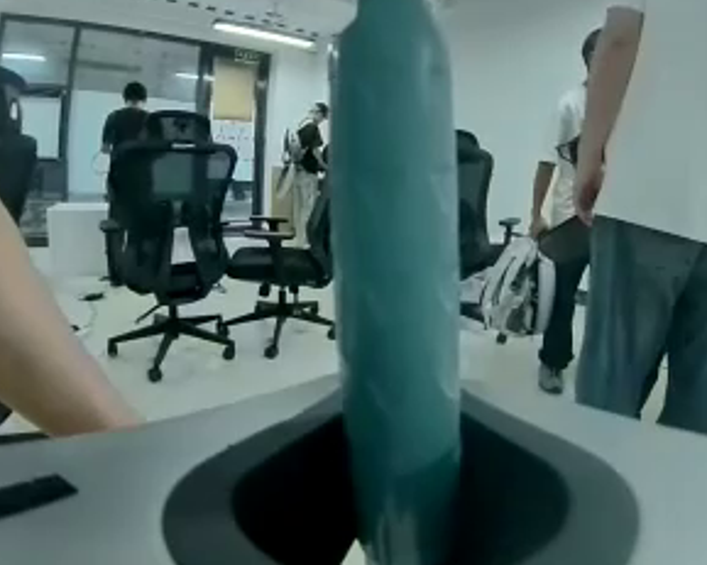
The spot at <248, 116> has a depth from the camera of 4.45 m.
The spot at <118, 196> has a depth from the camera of 1.43 m.
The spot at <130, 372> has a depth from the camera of 1.63 m.
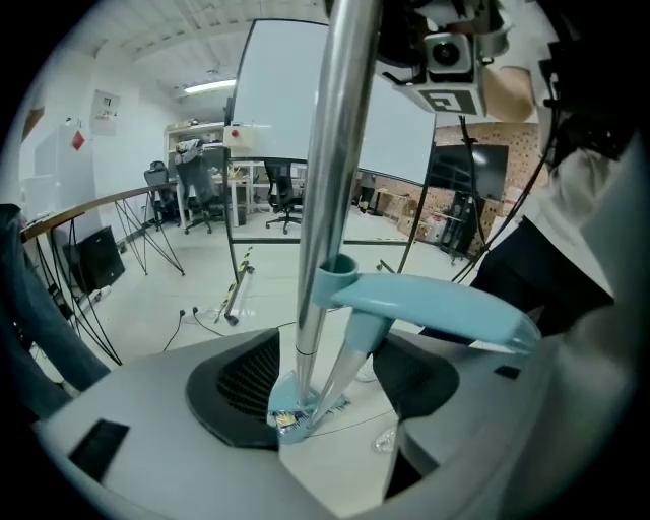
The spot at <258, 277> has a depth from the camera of 1.14 m.
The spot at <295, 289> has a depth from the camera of 1.07 m.
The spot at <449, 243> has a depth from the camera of 2.28 m.
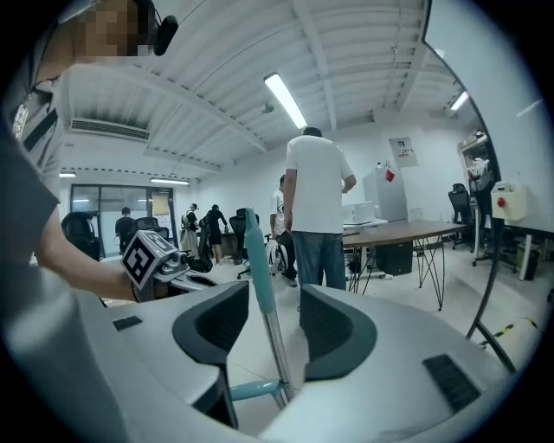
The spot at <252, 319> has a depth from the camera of 1.11 m.
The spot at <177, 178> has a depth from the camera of 3.67 m.
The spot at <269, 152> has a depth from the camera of 3.05 m.
